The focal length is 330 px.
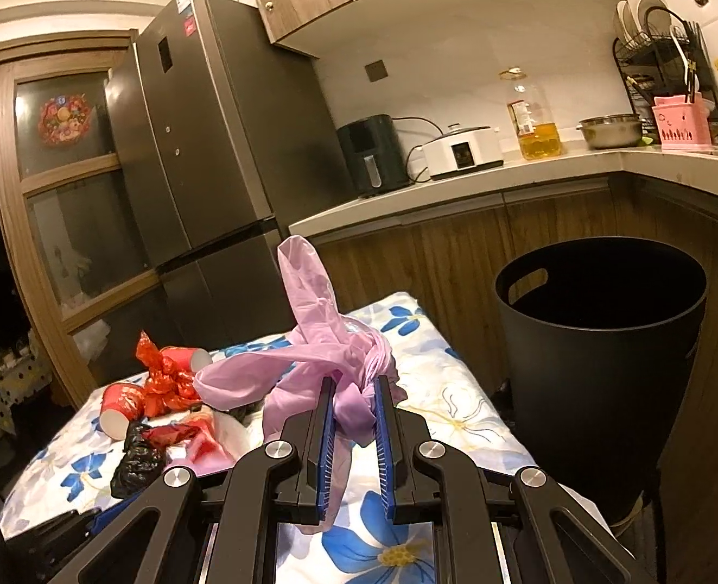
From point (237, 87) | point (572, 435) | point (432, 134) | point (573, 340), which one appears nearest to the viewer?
point (573, 340)

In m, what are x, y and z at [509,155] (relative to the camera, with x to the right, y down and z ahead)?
(0.569, -0.519, 1.082)

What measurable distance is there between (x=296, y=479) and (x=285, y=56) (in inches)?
57.87

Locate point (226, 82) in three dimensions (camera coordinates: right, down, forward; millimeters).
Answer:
(-405, -653, 815)

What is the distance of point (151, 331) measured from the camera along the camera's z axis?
4.229 feet

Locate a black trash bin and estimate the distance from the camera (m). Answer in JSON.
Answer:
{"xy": [602, 351], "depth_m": 0.173}

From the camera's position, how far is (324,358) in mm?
124

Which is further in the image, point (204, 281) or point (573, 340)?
point (204, 281)

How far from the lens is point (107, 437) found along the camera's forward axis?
1.139 ft

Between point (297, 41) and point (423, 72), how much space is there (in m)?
0.531

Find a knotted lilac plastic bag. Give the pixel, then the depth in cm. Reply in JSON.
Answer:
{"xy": [315, 362], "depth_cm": 12.6}

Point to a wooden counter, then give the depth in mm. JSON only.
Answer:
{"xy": [521, 176], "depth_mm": 697}

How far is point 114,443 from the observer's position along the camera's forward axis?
0.329 metres

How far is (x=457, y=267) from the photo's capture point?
34.27 inches

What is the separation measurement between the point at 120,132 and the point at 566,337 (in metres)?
1.605

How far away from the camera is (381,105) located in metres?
1.270

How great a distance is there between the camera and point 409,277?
942mm

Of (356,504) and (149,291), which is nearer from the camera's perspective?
(356,504)

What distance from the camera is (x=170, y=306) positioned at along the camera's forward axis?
4.270ft

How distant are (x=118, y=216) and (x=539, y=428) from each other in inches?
65.67

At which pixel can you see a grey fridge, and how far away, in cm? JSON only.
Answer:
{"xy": [217, 150], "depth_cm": 86.6}
